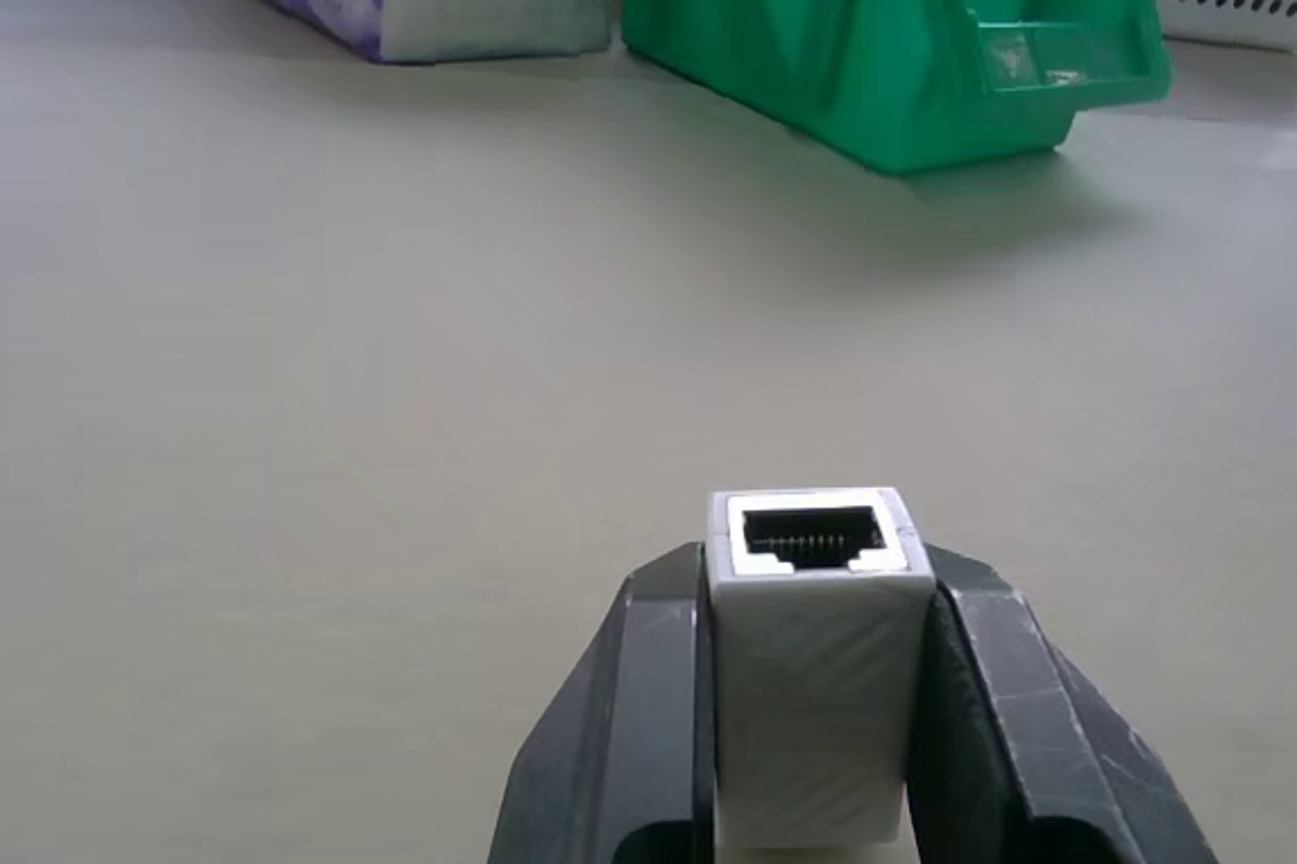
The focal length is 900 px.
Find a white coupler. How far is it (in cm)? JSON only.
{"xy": [817, 661], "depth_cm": 8.2}
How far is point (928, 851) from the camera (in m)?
0.079
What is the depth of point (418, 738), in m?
0.103
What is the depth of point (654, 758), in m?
0.063
